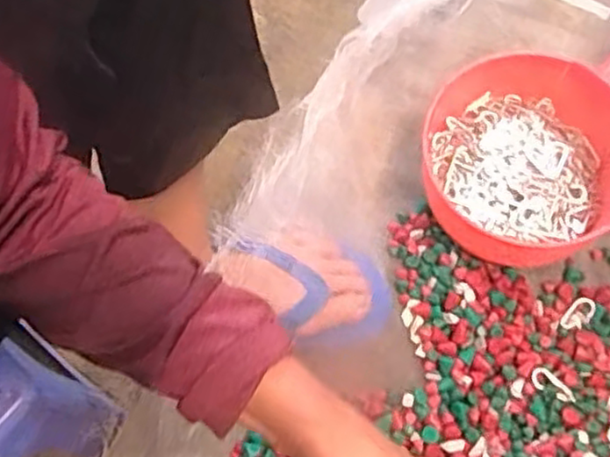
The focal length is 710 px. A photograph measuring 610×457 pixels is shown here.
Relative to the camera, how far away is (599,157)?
2.176 feet

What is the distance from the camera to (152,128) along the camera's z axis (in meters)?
0.411

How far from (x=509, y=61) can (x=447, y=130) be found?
0.083m

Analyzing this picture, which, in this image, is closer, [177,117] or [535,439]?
[177,117]

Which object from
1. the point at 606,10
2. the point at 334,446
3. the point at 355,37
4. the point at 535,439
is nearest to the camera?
the point at 334,446

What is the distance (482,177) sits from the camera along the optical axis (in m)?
0.645

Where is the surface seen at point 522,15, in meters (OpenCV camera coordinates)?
(0.237, -0.232, 0.754)

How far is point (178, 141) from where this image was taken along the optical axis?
0.428 metres

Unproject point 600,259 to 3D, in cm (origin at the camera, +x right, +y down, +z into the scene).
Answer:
(28.1, 2.9, 66.4)

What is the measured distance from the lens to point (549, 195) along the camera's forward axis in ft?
2.103

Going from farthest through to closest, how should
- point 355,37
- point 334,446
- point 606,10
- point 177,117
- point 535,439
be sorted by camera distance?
point 606,10
point 355,37
point 535,439
point 177,117
point 334,446

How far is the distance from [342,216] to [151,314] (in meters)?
0.314

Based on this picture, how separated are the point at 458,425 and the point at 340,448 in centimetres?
29.2

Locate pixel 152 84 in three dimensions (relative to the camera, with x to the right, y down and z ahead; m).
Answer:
(-0.083, -0.079, 0.386)

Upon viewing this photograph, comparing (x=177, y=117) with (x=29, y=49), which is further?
(x=177, y=117)

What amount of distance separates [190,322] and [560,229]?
16.20 inches

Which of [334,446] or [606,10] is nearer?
[334,446]

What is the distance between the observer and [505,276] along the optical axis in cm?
64.2

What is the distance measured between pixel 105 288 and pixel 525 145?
17.69 inches

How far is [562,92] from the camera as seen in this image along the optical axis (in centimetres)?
65.0

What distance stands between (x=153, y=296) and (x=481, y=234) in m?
0.317

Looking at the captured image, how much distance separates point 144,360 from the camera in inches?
13.75

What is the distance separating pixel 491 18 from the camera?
2.449ft
